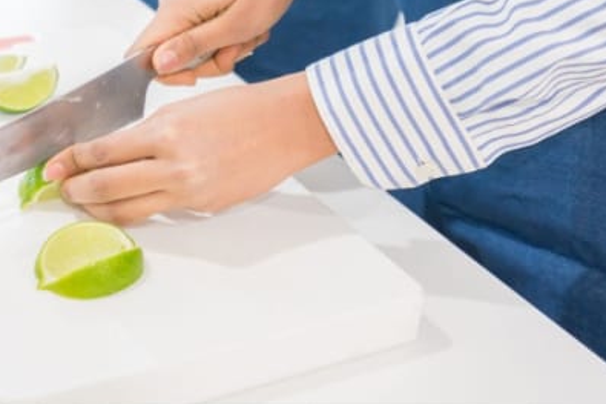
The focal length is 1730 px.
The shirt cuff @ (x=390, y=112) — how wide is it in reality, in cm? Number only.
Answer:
9.0
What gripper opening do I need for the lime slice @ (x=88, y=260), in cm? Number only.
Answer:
5.7
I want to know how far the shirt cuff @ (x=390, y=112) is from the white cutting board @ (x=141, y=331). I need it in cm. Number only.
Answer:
18.6
